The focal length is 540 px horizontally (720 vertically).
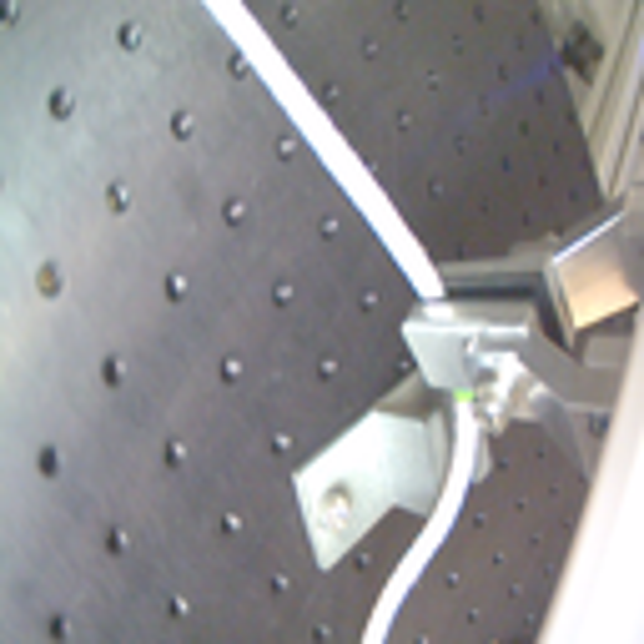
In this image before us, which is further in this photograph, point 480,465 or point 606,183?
point 606,183

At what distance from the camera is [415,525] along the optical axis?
0.199 meters

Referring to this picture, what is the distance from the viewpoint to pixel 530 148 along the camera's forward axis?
24.7 cm

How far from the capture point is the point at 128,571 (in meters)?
0.134

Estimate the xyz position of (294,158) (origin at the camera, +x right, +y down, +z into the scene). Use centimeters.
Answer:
(-0.8, -3.9, 16.5)

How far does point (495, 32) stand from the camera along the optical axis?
23.1 centimetres

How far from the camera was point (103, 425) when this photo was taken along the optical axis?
5.14 inches

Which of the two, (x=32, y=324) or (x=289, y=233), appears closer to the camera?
(x=32, y=324)

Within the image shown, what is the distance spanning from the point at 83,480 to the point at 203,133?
0.079 metres

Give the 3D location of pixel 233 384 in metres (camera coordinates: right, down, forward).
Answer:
(-0.025, 0.013, 0.153)

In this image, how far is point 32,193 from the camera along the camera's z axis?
119mm

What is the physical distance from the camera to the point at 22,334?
0.388 feet

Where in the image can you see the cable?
[329,148]

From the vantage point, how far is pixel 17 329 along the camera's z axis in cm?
11.7

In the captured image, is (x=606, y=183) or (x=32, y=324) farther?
(x=606, y=183)

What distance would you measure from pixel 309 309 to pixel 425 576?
97 mm

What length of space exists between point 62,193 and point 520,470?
215mm
